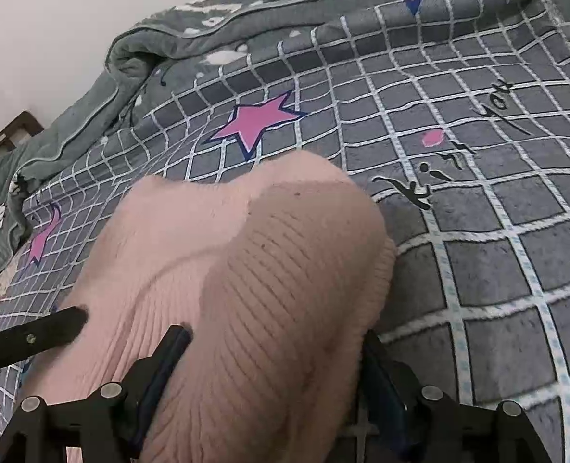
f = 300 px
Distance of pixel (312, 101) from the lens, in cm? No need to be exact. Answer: Roughly 30 cm
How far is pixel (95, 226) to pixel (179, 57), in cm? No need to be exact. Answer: Roughly 28 cm
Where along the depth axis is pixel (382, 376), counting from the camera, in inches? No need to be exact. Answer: Roughly 3 in
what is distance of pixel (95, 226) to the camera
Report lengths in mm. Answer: Roughly 351 mm
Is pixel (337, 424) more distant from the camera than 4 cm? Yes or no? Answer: Yes
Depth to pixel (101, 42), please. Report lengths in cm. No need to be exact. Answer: Roughly 66 cm
